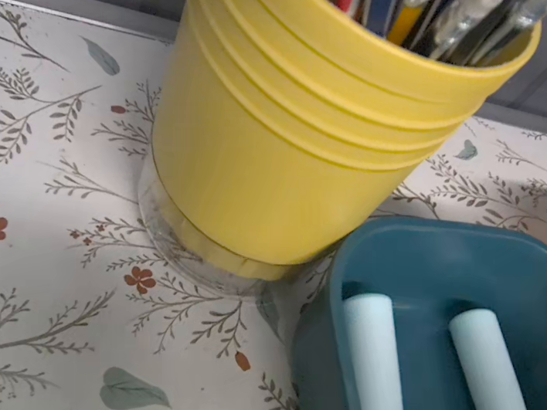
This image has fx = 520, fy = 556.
distance from camera to point <467, 214> in cm? Answer in a sentence.

It's 38.3cm away.

camera to point <18, 398> distance pls
(in cm) Tell me briefly.

20.0cm.

Which is the far one, point <331, 245> or point <517, 87>? Answer in a sentence.

It would be point <517, 87>.

Say the depth of point <179, 276>. (in cm) Tell me briefly.

26.4cm or so.

whether point <18, 371> is farther from the viewer than point <396, 306>

No

If you stretched a string from point <467, 214> straight to point <18, 371>, how long would it be in cm? Tell me briefly.

~30.7cm

